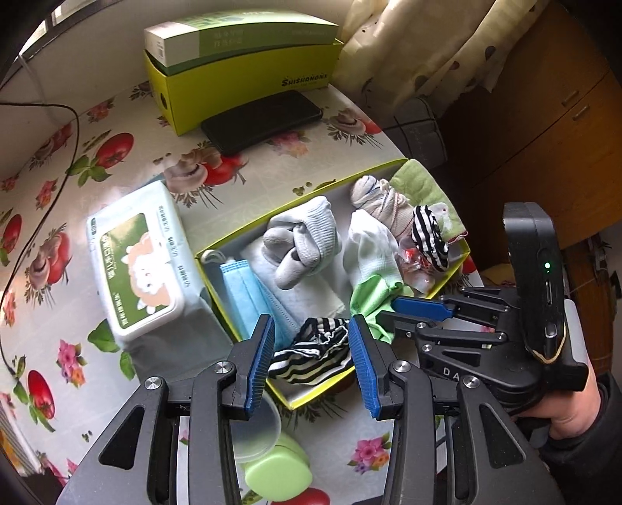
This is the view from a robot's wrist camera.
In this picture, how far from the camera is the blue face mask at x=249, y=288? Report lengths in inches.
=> 7.4 inches.
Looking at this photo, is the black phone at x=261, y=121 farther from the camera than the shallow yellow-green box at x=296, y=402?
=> Yep.
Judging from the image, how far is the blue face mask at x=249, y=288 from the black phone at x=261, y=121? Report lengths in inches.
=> 8.9 inches.
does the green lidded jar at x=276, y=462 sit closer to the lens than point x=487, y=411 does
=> Nope.
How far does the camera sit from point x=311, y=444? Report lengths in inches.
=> 7.5 inches.
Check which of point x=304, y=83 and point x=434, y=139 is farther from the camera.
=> Point x=434, y=139.
